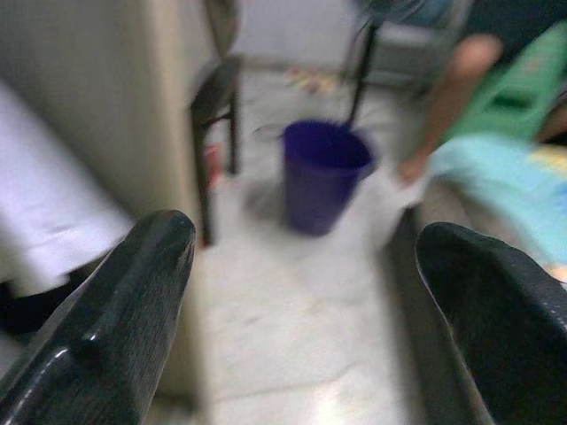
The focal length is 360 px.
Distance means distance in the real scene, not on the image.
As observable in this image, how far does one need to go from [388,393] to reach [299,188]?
566mm

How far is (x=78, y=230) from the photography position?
244mm

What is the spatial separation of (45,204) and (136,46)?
0.11 meters

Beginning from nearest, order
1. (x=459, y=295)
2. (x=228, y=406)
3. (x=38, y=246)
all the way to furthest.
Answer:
1. (x=459, y=295)
2. (x=38, y=246)
3. (x=228, y=406)

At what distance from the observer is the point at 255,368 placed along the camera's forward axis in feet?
2.85

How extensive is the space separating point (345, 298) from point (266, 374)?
0.31 metres

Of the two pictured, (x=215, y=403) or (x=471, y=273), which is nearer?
(x=471, y=273)

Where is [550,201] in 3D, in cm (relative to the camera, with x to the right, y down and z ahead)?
(53.5, -2.1, 72.8)

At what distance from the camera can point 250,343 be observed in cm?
91.2

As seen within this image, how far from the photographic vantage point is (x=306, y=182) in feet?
3.29

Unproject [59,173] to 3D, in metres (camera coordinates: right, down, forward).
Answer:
(-0.152, -0.025, 0.244)

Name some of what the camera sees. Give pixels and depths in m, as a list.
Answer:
- purple bin (323,173): 0.950 m

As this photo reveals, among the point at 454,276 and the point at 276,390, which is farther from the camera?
the point at 276,390

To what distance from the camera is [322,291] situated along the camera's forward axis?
104.5cm

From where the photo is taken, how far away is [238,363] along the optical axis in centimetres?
87.4

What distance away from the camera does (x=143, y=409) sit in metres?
0.07

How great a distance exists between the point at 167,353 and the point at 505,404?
70 mm

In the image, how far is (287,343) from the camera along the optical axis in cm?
91.8
